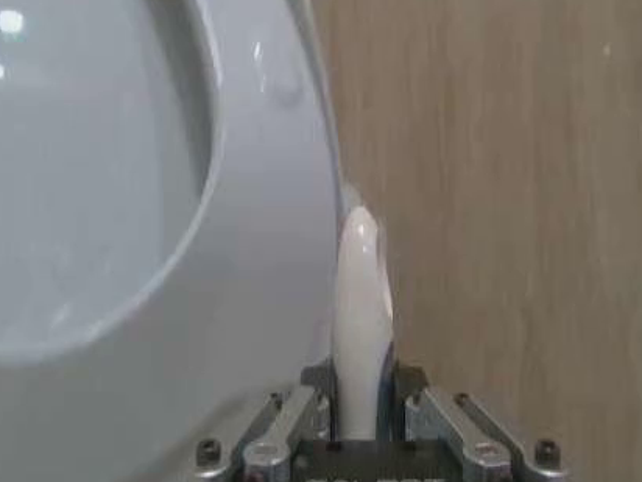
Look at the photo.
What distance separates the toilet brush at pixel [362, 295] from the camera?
Around 17.6 cm.
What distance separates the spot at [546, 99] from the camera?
Around 56.3 cm.
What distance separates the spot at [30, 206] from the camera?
Around 29.3 cm.
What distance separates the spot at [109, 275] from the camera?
Around 30.2 cm.
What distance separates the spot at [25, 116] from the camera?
Around 30.3 cm.
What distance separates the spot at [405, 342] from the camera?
Around 71.7 cm.
